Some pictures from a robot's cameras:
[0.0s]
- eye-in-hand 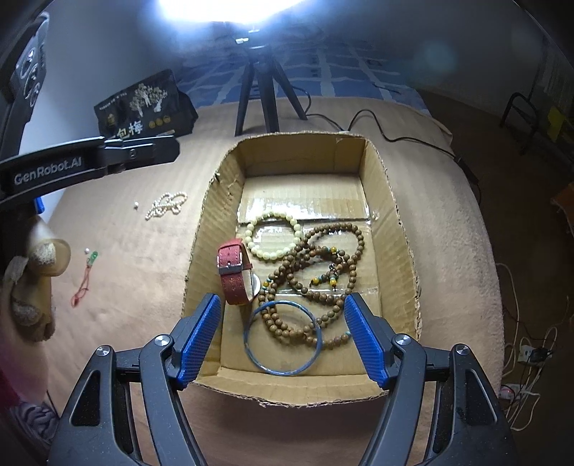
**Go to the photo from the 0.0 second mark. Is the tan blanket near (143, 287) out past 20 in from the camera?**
No.

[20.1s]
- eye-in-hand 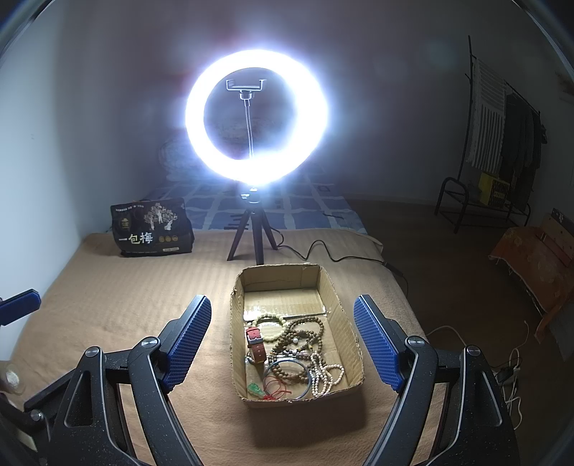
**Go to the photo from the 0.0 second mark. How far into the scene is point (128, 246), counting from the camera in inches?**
11 in.

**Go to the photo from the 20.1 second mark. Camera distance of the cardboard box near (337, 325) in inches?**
14 in.

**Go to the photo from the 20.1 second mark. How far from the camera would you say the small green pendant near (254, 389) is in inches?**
10 in.

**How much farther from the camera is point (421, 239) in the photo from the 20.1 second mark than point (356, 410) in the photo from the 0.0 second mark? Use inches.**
45 in.

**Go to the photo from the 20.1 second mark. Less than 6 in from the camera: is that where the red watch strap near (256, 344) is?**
No.

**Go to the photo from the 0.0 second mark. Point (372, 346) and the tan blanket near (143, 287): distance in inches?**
11 in.

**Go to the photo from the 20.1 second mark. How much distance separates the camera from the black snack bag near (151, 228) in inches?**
20 in.

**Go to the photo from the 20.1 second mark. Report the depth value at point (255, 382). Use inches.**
11 in.

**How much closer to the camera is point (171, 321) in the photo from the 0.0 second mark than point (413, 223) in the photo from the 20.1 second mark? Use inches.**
50 in.

